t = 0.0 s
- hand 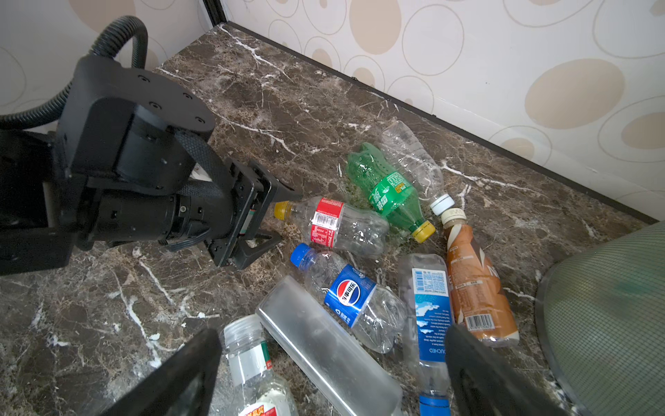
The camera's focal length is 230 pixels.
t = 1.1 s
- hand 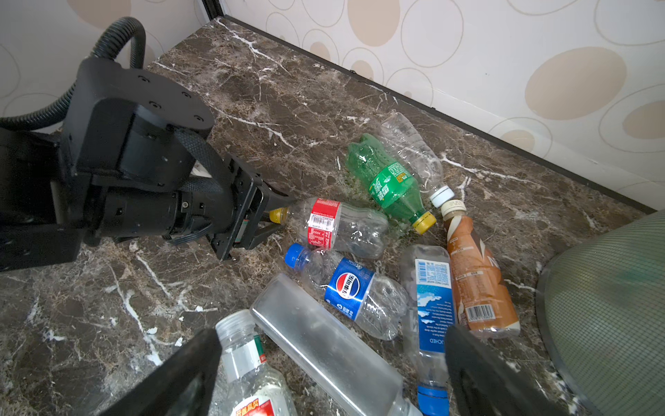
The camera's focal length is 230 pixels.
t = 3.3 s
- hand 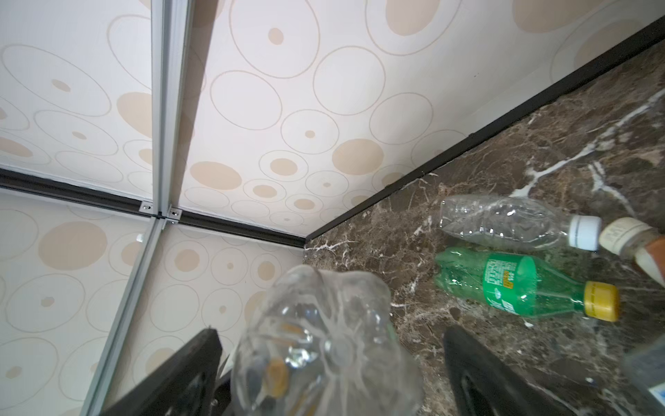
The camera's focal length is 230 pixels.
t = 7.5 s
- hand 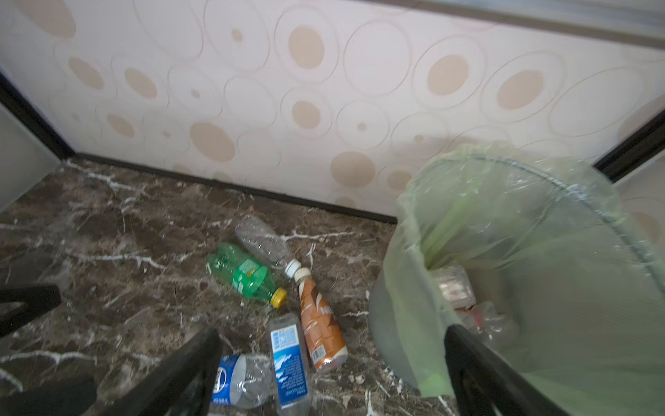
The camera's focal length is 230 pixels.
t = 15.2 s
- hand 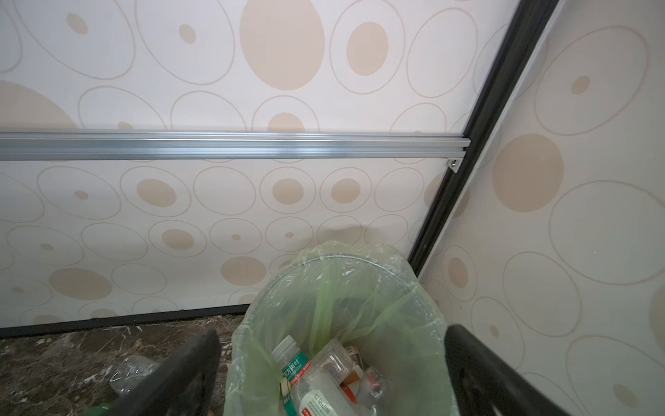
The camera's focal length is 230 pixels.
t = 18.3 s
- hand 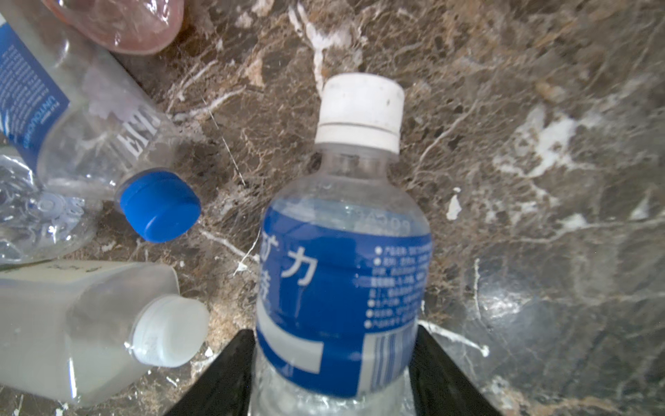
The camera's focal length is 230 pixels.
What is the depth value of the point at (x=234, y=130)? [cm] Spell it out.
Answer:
Fourteen centimetres.
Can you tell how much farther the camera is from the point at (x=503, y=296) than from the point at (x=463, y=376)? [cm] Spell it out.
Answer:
Four centimetres.
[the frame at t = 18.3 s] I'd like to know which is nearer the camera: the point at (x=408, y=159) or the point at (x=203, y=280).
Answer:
The point at (x=408, y=159).
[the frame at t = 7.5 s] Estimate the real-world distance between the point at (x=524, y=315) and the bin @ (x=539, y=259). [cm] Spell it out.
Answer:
Eight centimetres.
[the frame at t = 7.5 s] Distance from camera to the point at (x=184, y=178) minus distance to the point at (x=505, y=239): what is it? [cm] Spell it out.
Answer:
Twenty-five centimetres.
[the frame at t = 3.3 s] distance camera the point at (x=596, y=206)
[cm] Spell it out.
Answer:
Twenty-five centimetres.
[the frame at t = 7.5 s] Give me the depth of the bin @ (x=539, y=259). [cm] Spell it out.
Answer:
Thirty-three centimetres.
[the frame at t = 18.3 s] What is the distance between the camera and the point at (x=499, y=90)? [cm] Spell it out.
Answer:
Eleven centimetres.
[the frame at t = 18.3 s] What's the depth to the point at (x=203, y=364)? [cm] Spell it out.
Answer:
Sixteen centimetres.
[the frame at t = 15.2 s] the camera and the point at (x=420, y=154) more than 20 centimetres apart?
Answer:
Yes.
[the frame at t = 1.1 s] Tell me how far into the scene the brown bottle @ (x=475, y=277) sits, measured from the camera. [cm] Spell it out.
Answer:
Twenty-seven centimetres.
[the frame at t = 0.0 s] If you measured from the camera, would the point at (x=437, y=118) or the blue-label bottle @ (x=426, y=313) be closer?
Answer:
The blue-label bottle @ (x=426, y=313).
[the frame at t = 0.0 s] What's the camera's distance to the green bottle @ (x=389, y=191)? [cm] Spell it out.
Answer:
Thirty-two centimetres.
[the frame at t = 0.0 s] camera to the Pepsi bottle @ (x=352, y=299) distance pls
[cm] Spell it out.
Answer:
Twenty-six centimetres.
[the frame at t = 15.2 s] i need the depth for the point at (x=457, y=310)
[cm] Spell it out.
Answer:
Forty-eight centimetres.
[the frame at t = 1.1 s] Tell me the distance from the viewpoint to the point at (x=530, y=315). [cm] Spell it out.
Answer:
Thirty-one centimetres.
